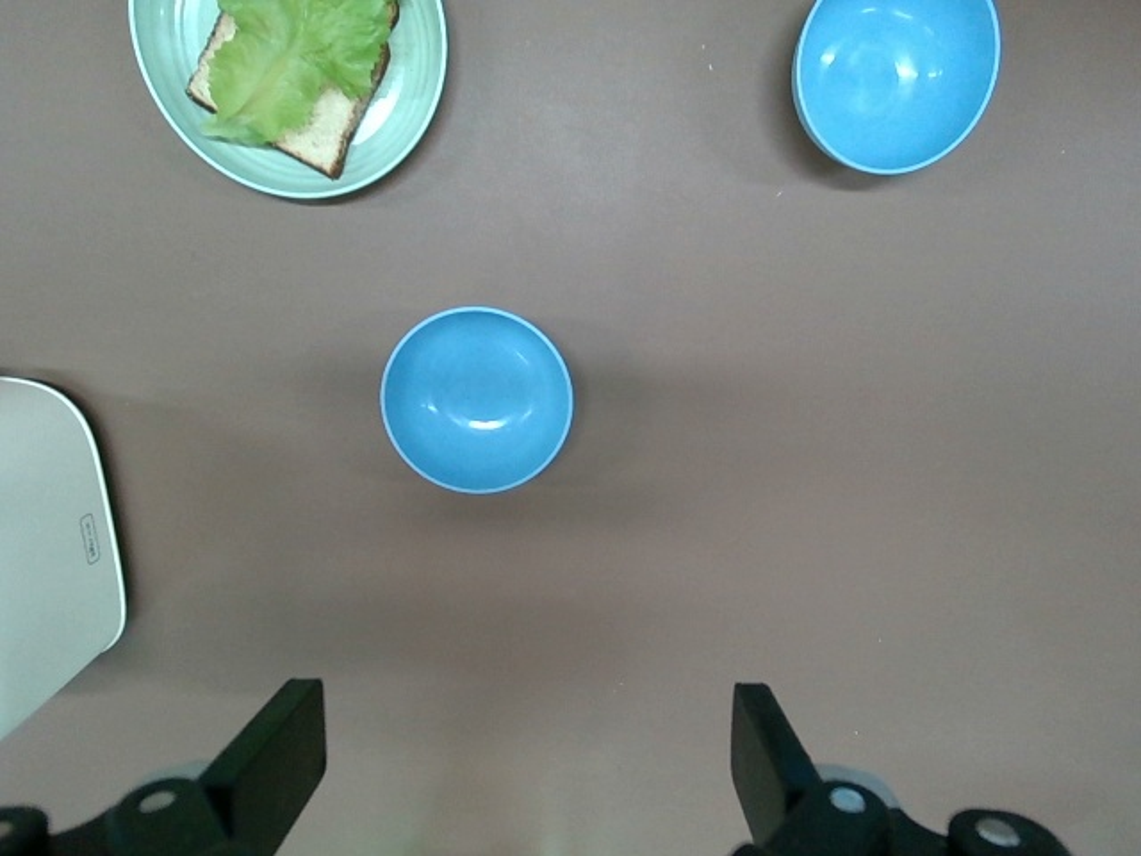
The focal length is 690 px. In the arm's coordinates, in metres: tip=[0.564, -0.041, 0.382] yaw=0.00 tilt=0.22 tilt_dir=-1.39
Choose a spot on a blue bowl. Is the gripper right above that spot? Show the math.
Blue bowl: at (476, 396)
Spot straight below the gripper: (540, 372)
Error right in the image ≈ -0.049 m
Error up in the image ≈ -0.019 m
Image right, in the arm's axes = (cos(yaw), sin(yaw)) = (cos(0.00), sin(0.00)) = (1.000, 0.000)
Image up, in the arm's axes = (-sin(yaw), cos(yaw)) = (0.000, 1.000)
Move = error right × image right + error up × image up = -0.049 × (1.000, 0.000) + (-0.019) × (0.000, 1.000) = (-0.049, -0.019) m
Goal = tip + move = (0.564, -0.041) + (-0.049, -0.019) = (0.515, -0.060) m
Length of the move = √((-0.049)² + (-0.019)²) = 0.053 m
Lined up (within 0.02 m)? 0.053 ≥ 0.02, so no
